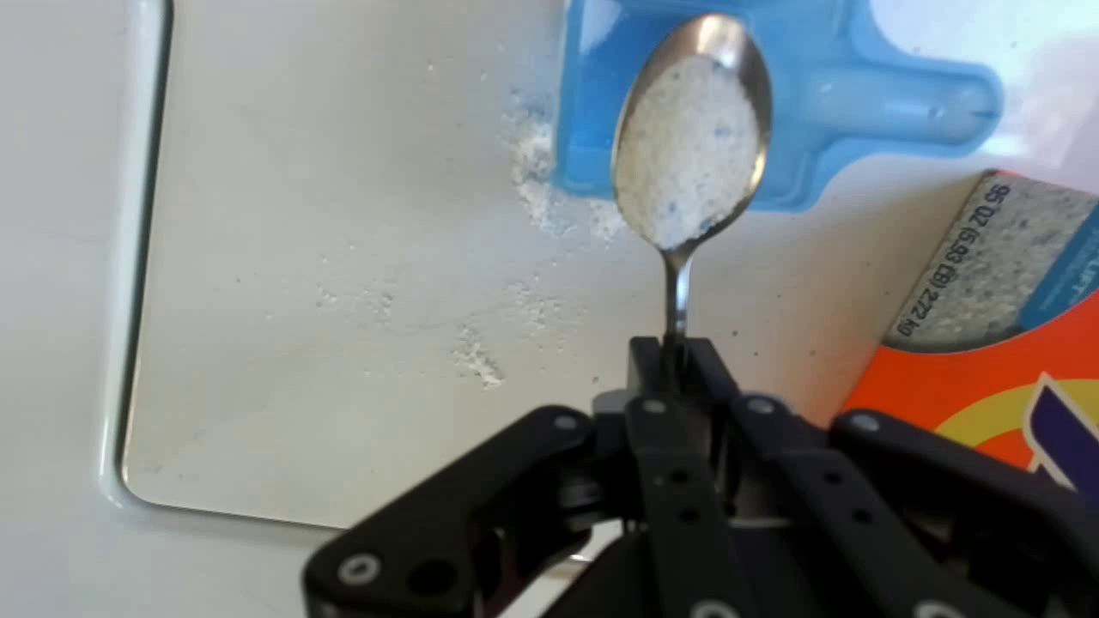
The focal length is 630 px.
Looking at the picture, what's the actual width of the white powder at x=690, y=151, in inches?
1.4 inches
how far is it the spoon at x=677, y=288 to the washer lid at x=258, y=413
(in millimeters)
157 millimeters
